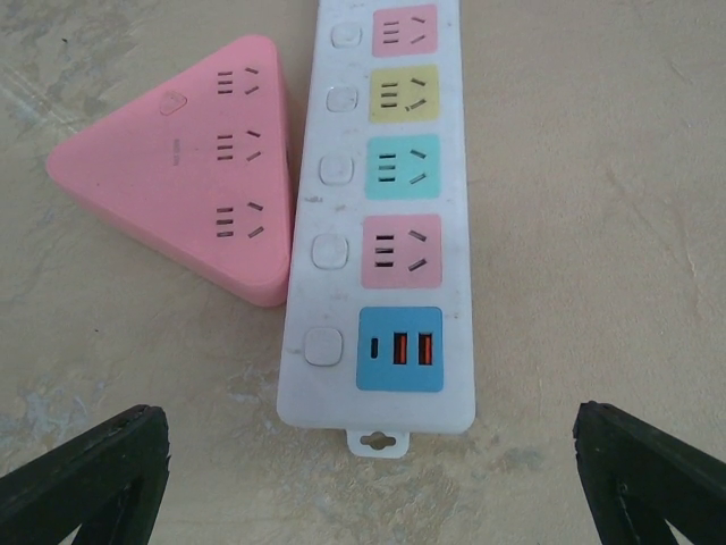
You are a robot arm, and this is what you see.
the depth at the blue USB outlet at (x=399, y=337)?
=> 7.0 inches, roughly.
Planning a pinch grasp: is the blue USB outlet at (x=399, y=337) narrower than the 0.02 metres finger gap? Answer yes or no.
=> no
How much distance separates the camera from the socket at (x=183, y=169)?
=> Depth: 8.4 inches.
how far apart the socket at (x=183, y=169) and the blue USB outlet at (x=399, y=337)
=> Straight line: 5.2 inches.
